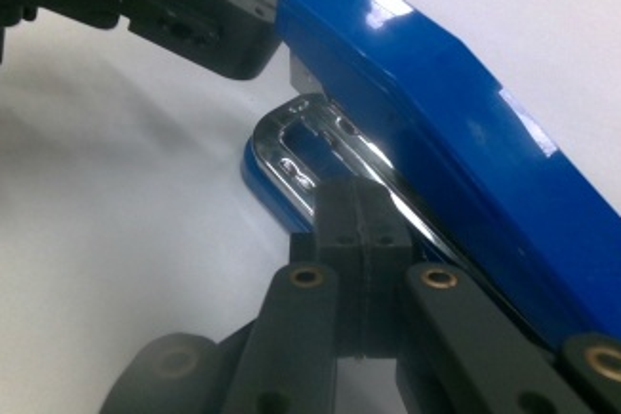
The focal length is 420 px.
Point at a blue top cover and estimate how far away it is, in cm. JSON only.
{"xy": [583, 277], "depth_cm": 7.6}
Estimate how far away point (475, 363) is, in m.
0.043
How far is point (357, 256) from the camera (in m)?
0.064
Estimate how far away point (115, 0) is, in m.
0.098
